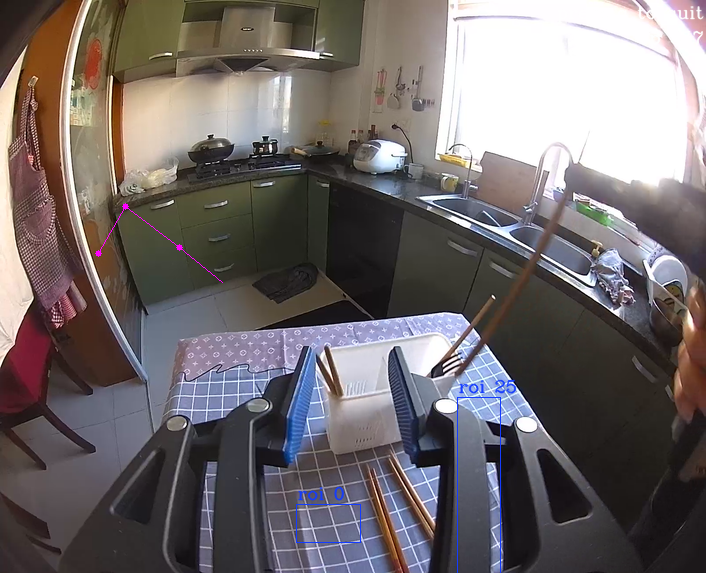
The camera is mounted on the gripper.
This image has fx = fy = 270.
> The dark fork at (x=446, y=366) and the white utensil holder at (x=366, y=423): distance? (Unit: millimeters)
106 millimeters
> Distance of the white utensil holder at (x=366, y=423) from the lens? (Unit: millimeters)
266 millimeters
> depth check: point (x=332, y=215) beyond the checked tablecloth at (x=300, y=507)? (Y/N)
Y
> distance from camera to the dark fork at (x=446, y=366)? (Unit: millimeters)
273 millimeters
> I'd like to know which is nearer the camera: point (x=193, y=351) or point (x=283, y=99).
point (x=193, y=351)
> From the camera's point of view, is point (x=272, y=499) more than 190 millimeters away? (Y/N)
Y
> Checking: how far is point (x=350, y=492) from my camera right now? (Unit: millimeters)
270 millimeters
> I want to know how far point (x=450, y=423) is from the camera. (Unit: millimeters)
68 millimeters
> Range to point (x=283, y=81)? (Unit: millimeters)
1656 millimeters
